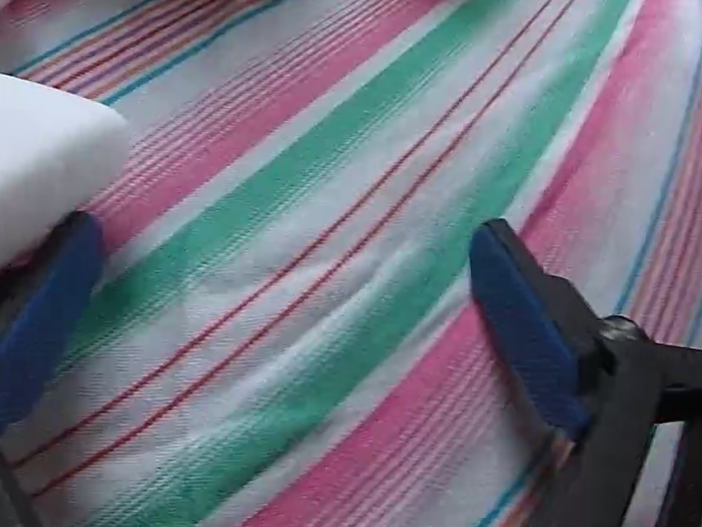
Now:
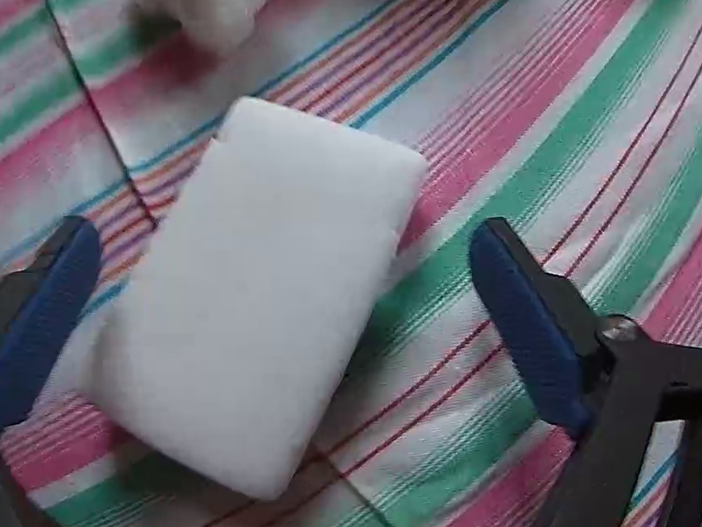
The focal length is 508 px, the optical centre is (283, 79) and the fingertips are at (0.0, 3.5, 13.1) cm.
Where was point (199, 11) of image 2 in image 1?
out of view
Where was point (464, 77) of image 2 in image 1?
[207, 76]
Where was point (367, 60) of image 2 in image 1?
[106, 56]
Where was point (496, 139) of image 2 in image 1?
[227, 143]
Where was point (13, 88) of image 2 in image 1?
out of view
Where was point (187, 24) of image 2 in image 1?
out of view
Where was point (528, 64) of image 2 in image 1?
[284, 66]
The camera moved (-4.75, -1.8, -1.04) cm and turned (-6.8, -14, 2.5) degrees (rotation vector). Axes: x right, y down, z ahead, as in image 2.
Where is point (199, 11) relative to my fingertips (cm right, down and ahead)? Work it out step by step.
Same point in image 1: out of view, so can't triangulate
Depth ≈ 16.2 cm
Right of the camera = (x - centre x) · depth / focal length = (199 - 283) · 16.2 / 508 = -2.7 cm
Down from the camera = (y - centre y) · depth / focal length = (11 - 79) · 16.2 / 508 = -2.2 cm
Offset = (right, down, depth) - fingertips = (-2.7, -2.2, 16.2) - (0.0, 3.5, 13.1) = (-2.7, -5.7, 3.1) cm
Between the fingers? no
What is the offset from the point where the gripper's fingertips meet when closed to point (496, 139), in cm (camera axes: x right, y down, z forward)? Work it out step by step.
Same point in image 1: (227, 143)
Lens distortion: too large to triangulate
Depth ≈ 14.8 cm
Right of the camera ≈ 6.7 cm
Down from the camera ≈ 1.9 cm
Offset = (right, down, depth) - fingertips = (6.7, 1.9, 14.8) - (0.0, 3.5, 13.1) = (6.7, -1.6, 1.7) cm
Between the fingers? no
